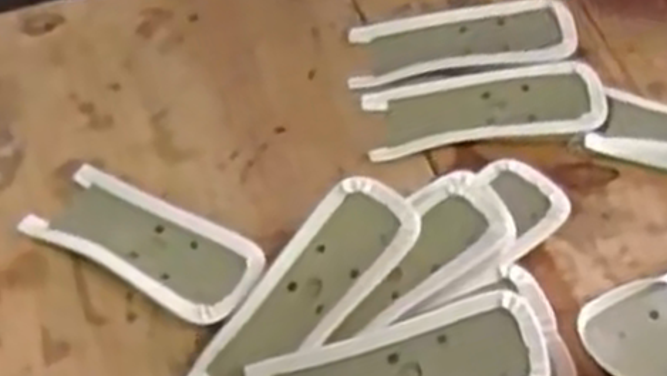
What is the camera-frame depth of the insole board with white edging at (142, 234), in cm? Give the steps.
Edges: (29, 214), (224, 318)
Real size across the line of sight ≈ 10.1 cm
Size in pixels = √((224 - 29)² + (318 - 214)²) = 221 px
Focal length ≈ 1080 px
Distance = focal length · real size / size in pixels = 1080 · 10.1 / 221 = 49.4 cm
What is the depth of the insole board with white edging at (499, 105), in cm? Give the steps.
Edges: (364, 110), (599, 76)
Real size across the line of sight ≈ 12.1 cm
Size in pixels = √((599 - 364)² + (110 - 76)²) = 237 px
Distance = focal length · real size / size in pixels = 1080 · 12.1 / 237 = 55.1 cm
